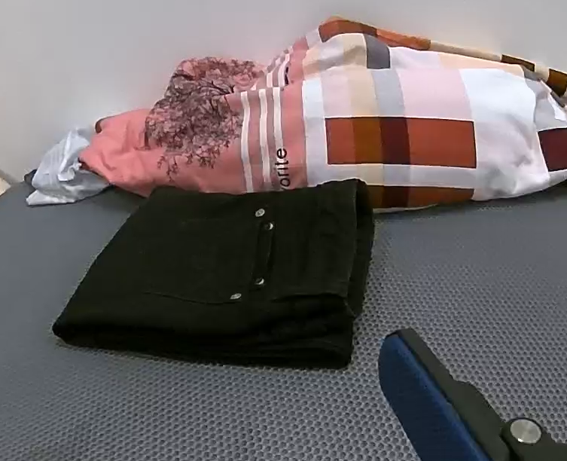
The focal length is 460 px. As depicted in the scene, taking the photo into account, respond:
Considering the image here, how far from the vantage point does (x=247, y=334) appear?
35.6 centimetres

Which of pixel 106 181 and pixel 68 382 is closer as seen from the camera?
pixel 68 382

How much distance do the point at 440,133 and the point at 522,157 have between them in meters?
0.111

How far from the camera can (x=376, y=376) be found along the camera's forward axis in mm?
343

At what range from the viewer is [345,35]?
1.822ft

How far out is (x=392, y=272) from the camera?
44.4cm

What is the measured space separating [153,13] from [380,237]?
1.526ft

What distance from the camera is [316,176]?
503 mm

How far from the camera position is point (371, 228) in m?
0.437

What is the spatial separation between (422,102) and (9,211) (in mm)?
634

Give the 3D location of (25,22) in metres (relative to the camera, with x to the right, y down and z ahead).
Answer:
(-0.437, -0.363, 0.660)

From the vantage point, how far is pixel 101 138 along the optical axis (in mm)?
631

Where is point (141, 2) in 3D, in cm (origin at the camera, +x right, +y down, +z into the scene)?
(-20.4, -34.6, 62.3)

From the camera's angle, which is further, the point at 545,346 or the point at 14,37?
the point at 14,37

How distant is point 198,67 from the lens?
0.641 meters

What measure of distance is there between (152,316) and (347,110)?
0.974 ft

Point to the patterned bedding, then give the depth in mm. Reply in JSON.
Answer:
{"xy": [398, 131], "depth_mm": 486}

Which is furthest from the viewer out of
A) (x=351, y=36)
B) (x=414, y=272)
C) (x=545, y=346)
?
(x=351, y=36)
